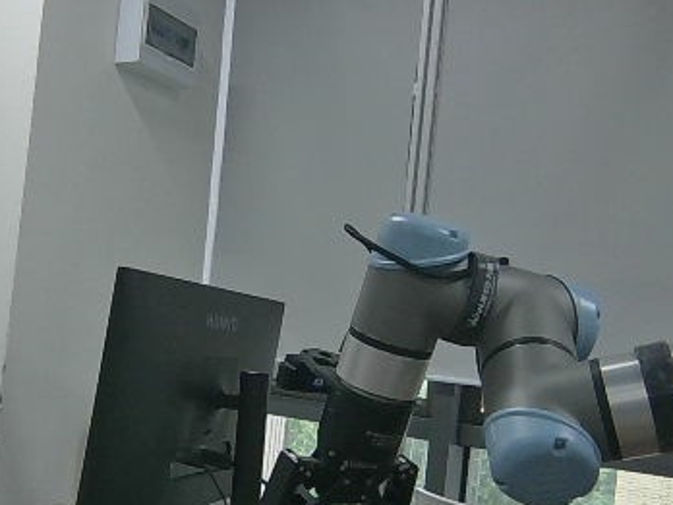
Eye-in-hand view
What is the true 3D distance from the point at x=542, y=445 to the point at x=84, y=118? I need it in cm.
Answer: 211.1 cm
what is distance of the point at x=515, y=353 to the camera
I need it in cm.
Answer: 68.5 cm
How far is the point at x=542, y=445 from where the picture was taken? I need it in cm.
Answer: 61.0 cm
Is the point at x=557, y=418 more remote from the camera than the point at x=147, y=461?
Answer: Nope
